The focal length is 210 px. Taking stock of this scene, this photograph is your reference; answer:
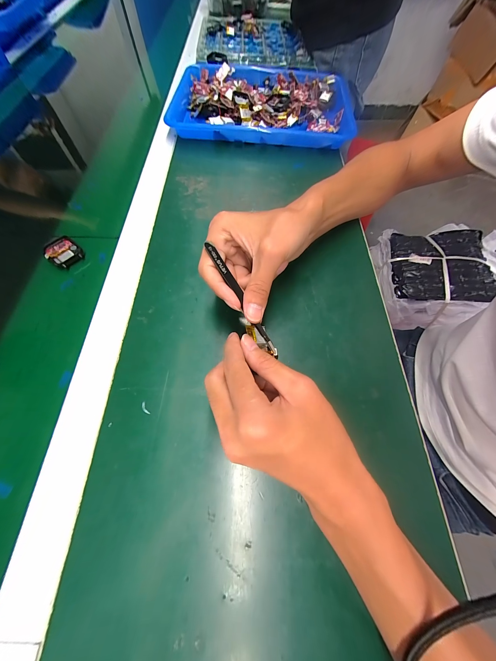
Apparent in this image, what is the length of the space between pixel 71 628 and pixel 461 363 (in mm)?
465

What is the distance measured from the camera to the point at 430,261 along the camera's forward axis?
65.0 centimetres

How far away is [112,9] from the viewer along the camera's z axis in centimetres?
89.4

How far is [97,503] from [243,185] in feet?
1.385

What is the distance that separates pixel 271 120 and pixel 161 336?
446 mm

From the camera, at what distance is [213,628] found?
0.148m

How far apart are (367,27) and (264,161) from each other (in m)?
0.499

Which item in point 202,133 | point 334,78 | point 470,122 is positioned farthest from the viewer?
point 334,78

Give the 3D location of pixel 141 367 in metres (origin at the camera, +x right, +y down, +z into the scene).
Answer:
(-0.110, 0.038, 0.220)

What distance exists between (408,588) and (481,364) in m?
0.273

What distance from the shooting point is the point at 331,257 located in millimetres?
285

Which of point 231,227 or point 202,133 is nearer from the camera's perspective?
point 231,227

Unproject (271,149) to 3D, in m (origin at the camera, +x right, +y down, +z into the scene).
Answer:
(0.042, -0.327, 0.386)

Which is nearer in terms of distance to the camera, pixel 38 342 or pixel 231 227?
pixel 231 227

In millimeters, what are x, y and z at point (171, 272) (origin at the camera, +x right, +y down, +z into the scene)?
(-97, -73, 269)

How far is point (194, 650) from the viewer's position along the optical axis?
0.471 ft

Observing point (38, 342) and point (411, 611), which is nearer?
point (411, 611)

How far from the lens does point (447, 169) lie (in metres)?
0.270

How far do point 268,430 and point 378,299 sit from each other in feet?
0.721

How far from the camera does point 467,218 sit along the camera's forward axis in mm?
1362

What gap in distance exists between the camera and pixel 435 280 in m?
0.621

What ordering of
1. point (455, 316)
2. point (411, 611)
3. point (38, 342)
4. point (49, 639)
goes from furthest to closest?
point (38, 342)
point (455, 316)
point (49, 639)
point (411, 611)

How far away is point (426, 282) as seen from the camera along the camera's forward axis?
0.623m
